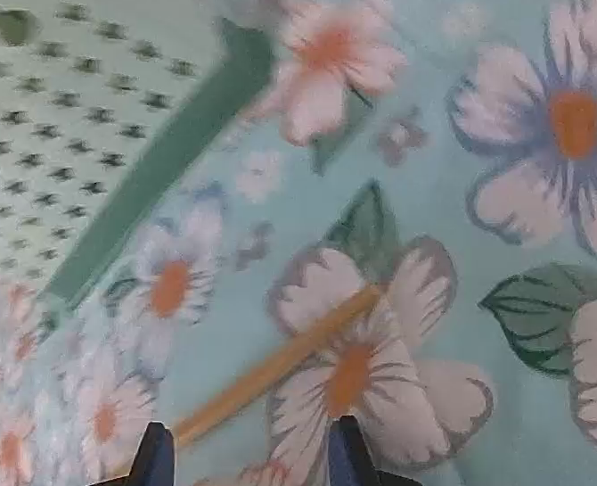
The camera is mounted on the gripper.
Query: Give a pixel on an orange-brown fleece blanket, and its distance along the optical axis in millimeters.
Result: No orange-brown fleece blanket visible
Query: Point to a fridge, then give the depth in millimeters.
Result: Not in frame
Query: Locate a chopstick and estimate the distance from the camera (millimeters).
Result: [282, 361], 147 mm
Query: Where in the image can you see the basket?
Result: [50, 111]
